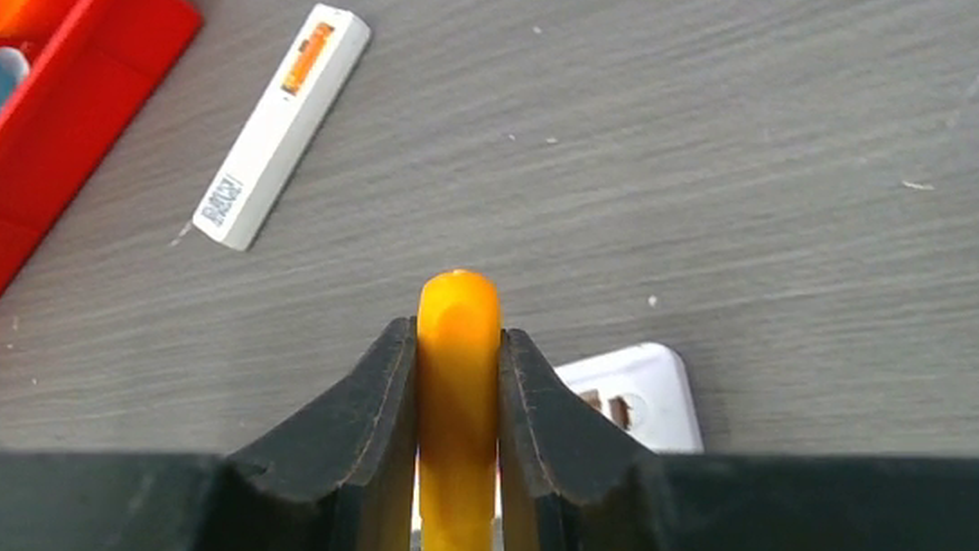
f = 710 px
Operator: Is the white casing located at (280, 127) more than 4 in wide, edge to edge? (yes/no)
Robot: No.
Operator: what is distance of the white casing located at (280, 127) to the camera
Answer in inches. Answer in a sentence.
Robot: Measured from the camera, the white casing located at (280, 127) is 15.4 in away.
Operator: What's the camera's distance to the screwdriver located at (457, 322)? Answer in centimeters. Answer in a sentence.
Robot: The screwdriver located at (457, 322) has a depth from the camera of 12.5 cm.
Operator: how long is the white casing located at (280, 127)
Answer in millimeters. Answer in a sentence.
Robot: The longest side of the white casing located at (280, 127) is approximately 145 mm.
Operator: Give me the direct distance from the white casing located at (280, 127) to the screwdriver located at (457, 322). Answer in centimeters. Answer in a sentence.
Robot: As the crow flies, the white casing located at (280, 127) to the screwdriver located at (457, 322) is 29.8 cm.
